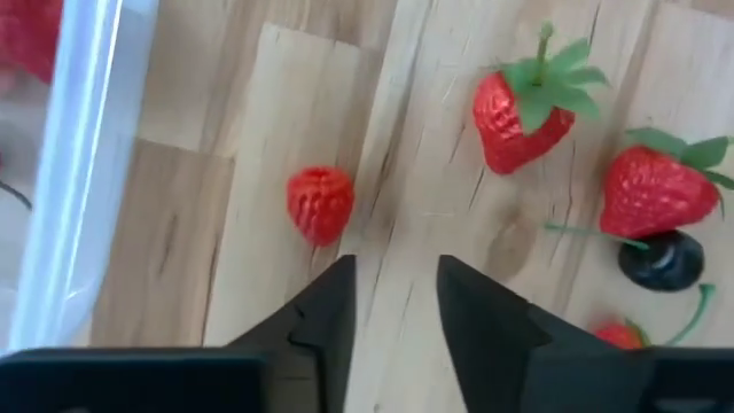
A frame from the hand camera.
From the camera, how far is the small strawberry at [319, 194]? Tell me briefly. The depth of the small strawberry at [319, 194] is 12.1 cm.
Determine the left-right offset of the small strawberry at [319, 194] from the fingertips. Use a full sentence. The side offset from the fingertips to the small strawberry at [319, 194] works out to 2.7 cm to the left.
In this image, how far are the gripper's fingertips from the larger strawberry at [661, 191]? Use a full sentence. Right now, the larger strawberry at [661, 191] is 8.9 cm from the gripper tips.
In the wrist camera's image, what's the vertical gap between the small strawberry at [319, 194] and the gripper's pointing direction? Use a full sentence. In tool coordinates, the vertical delta from the gripper's pointing axis to the small strawberry at [319, 194] is 1.9 cm up.
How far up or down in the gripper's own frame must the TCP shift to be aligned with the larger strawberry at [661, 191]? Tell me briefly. It's 2.0 cm up in the gripper's frame.
